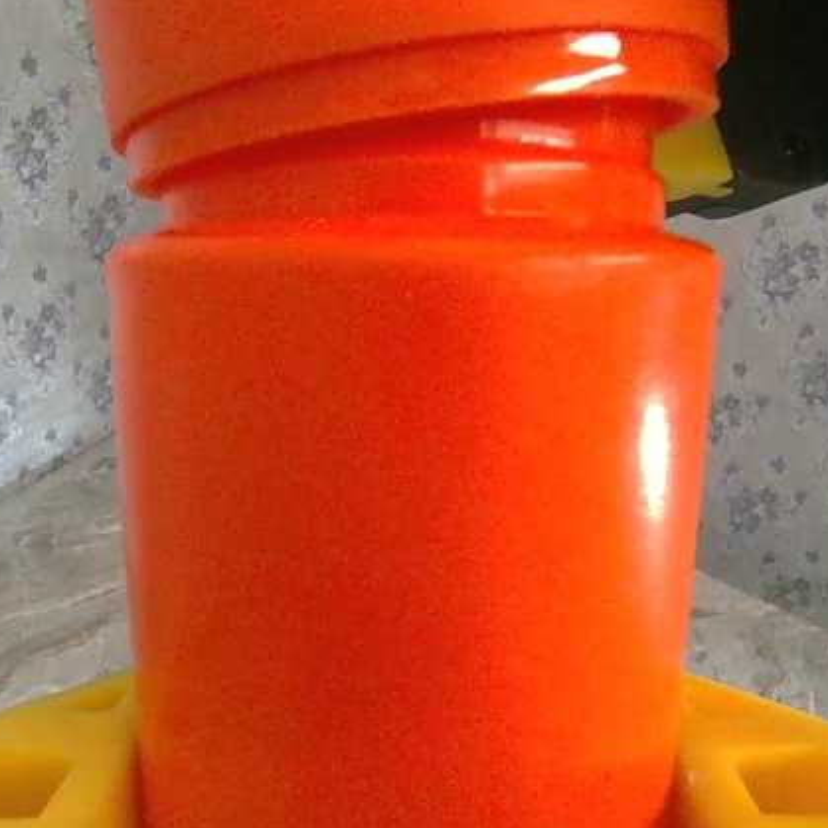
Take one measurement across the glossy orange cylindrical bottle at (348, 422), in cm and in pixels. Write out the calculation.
Actual span ≈ 4.6 cm
Edges: (117, 422), (708, 422)
Apparent span = 708 - 117 = 591 px
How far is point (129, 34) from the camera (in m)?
0.054
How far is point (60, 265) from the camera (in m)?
0.521
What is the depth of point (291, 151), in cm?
5.2
